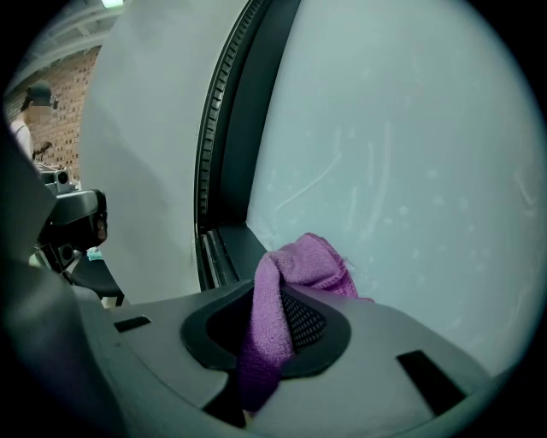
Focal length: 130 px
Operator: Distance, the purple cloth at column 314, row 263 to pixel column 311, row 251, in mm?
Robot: about 11mm
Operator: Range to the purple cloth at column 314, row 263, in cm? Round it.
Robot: about 10cm
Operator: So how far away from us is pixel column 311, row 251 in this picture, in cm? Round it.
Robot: about 11cm
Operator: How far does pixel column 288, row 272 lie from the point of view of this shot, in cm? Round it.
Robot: about 10cm
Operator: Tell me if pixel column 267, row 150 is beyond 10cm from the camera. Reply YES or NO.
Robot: YES
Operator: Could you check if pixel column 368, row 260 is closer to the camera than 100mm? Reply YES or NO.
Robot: YES
